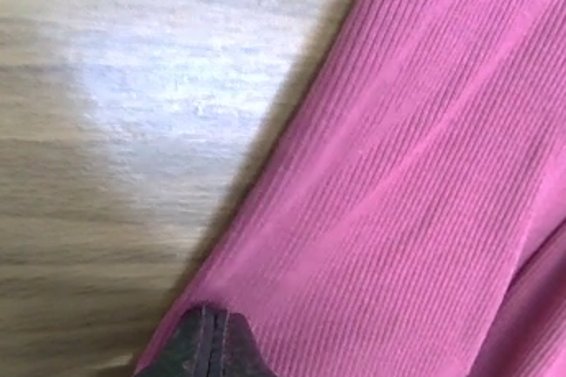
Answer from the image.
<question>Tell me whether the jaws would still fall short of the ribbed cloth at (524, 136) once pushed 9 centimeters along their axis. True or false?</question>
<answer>False.</answer>
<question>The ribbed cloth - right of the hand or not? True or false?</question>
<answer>True.</answer>
